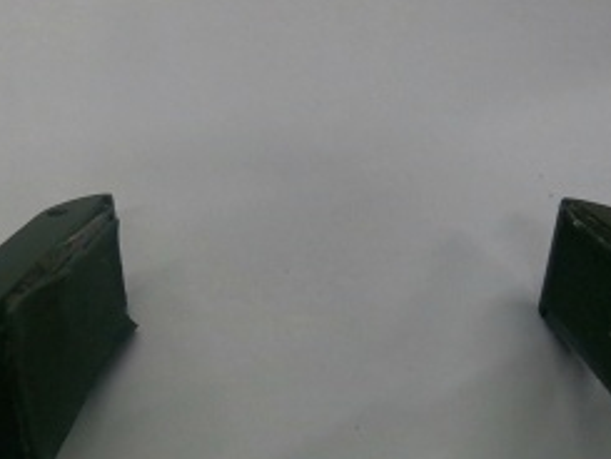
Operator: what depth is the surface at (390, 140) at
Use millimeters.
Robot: roughly 126 mm
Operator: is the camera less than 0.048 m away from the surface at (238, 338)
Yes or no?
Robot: no
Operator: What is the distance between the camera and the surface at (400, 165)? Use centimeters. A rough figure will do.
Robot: roughly 12 cm
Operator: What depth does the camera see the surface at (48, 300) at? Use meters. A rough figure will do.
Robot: roughly 0.07 m
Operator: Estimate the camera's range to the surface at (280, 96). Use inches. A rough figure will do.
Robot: roughly 5 in
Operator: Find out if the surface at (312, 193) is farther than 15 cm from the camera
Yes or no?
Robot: no
